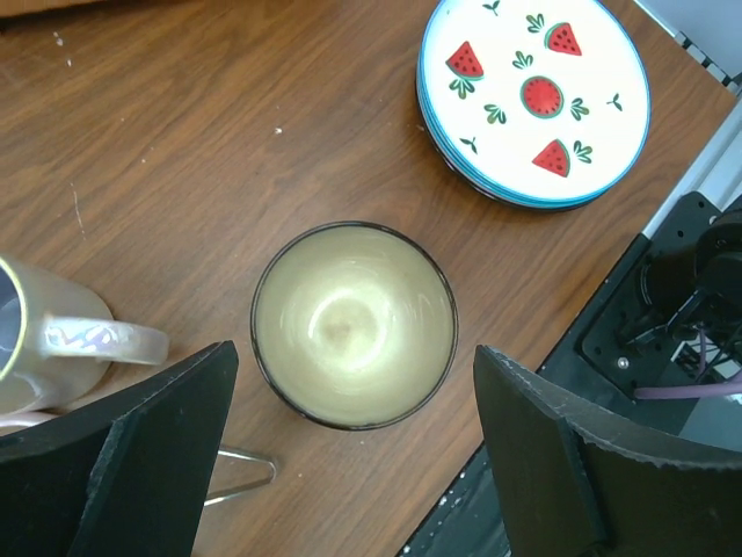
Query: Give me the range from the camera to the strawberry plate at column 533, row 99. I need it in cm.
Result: 37.9 cm
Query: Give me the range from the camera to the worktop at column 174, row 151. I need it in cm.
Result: 34.6 cm
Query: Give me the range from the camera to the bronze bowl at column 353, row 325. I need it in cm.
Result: 33.3 cm
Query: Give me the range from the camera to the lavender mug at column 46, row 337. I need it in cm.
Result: 21.4 cm
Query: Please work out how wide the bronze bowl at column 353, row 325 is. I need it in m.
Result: 0.128 m
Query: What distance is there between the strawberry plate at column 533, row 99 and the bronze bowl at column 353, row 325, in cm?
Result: 24.3 cm
